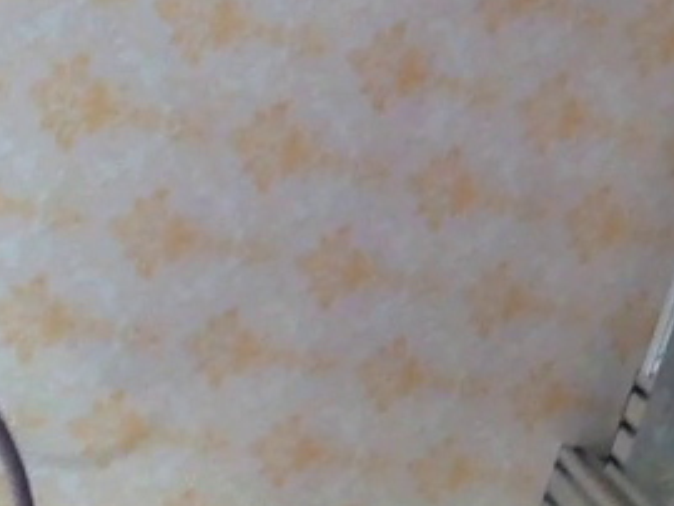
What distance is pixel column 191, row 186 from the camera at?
roughly 656 mm
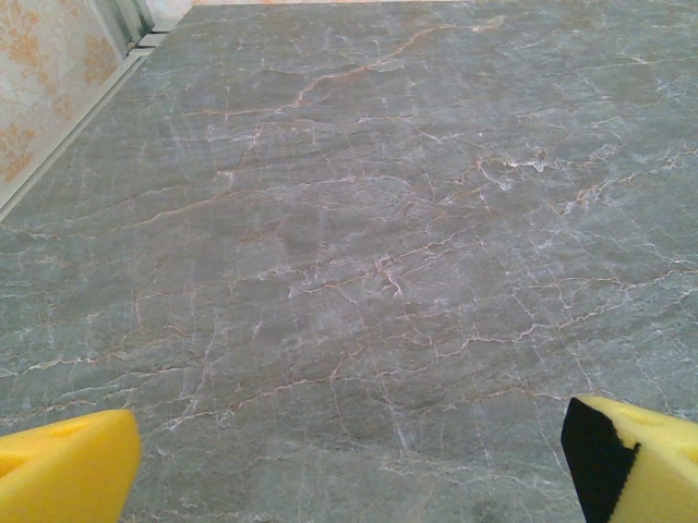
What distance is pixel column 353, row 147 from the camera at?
roughly 258 mm
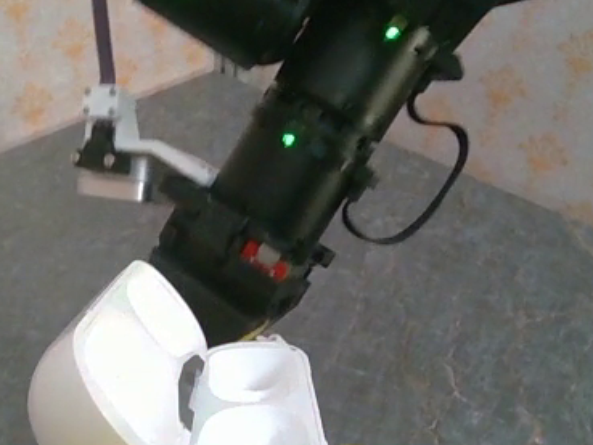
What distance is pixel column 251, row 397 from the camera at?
roughly 97 mm
